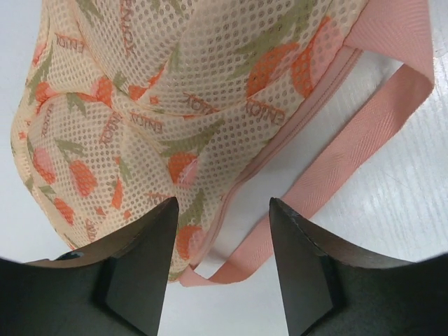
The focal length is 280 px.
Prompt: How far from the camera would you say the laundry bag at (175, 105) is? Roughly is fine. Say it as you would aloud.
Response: Thirteen centimetres.

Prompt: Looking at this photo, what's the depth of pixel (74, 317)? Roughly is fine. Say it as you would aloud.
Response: Six centimetres.

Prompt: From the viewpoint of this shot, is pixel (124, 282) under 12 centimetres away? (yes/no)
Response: Yes.

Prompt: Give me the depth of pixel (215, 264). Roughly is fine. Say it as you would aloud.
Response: Twenty centimetres.

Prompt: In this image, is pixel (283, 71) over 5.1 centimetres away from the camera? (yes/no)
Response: Yes.

